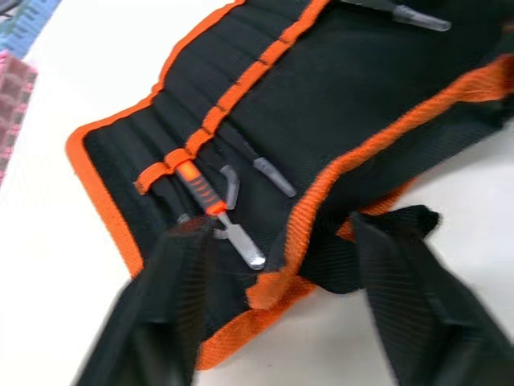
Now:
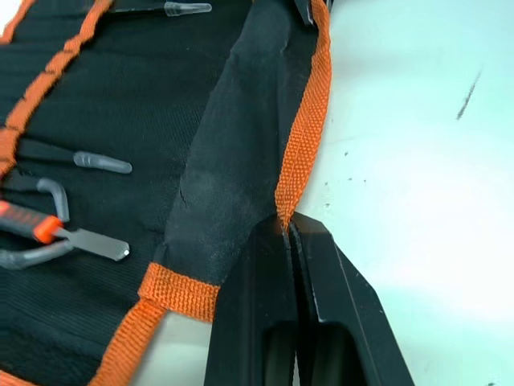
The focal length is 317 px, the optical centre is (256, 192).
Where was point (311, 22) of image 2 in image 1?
out of view
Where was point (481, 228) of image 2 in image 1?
out of view
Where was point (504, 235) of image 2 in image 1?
out of view
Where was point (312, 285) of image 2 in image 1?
on the gripper
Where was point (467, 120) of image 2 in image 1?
out of view
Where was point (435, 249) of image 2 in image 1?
out of view
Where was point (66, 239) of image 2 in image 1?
moved
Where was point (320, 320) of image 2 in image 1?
on the gripper
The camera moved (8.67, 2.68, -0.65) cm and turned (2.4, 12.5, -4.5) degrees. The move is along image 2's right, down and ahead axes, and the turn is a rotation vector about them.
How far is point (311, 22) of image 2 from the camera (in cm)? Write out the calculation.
Same point in image 1: out of view, so can't triangulate
Estimated depth ~ 12.9 cm
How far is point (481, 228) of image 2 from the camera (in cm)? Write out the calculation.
Same point in image 1: out of view, so can't triangulate
Estimated depth ~ 8.6 cm
